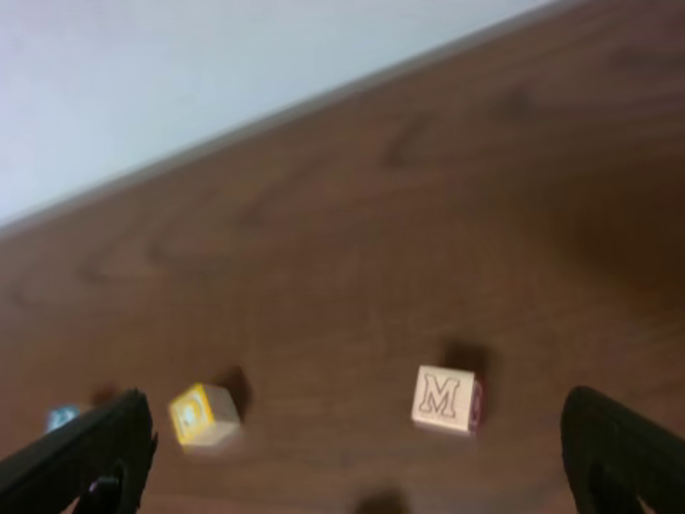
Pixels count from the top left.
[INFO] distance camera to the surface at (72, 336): 0.443 metres
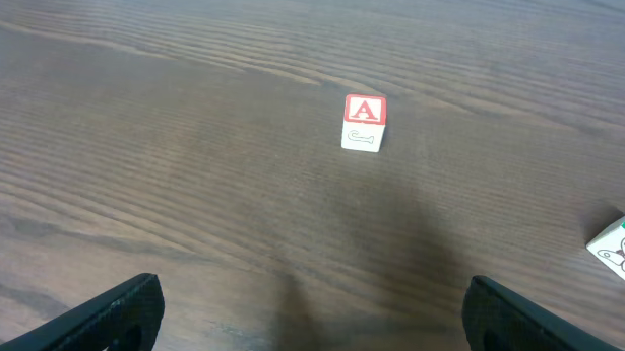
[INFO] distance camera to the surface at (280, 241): 0.217 metres
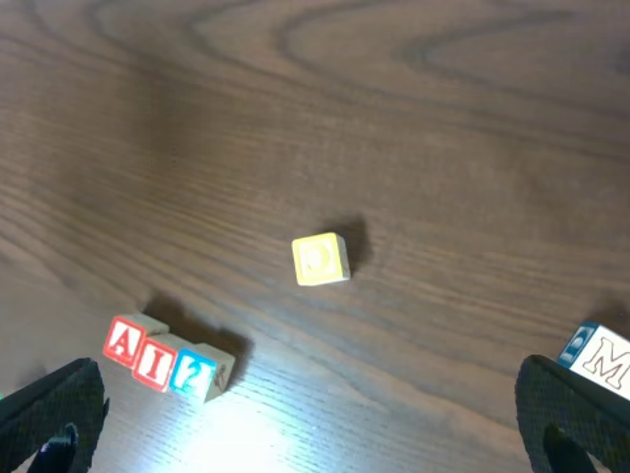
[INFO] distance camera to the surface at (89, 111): 0.379 metres
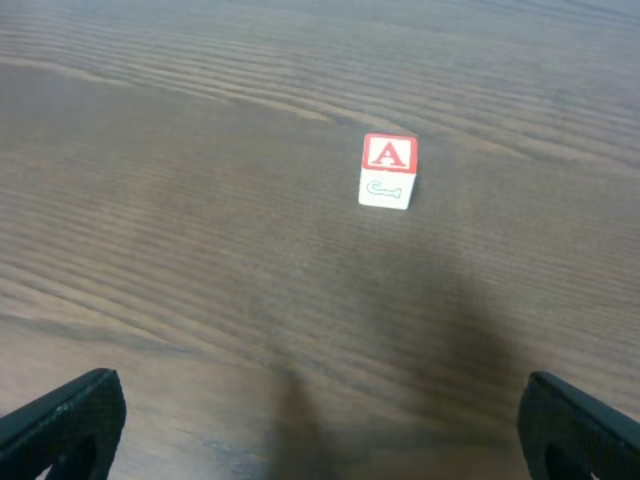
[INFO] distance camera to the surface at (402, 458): 0.182 metres
